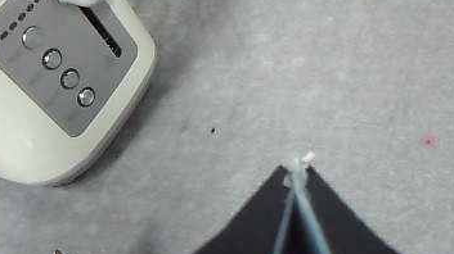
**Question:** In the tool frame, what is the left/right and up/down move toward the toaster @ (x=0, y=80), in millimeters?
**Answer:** 178 mm to the left, 59 mm down

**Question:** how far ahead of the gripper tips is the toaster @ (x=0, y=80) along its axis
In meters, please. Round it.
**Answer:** 0.20 m

